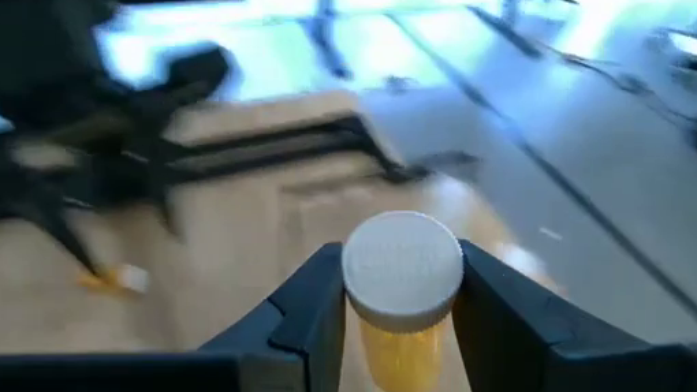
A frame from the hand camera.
In terms of distance to the camera, between the orange bottle at (398, 346) and the point at (123, 335) the larger belongs to the point at (123, 335).
The distance between the lens and the white cap at (402, 267) is 3.6 inches.
From the viewpoint of this photo, the point at (606, 230) is 71.6 inches away.
The camera sees the point at (667, 131) at a depth of 94.5 inches.
Relative to the camera, the point at (129, 338) sits at a depth of 18.7 inches.
Of the point at (409, 271) and the point at (186, 180), the more remote from the camera is the point at (186, 180).
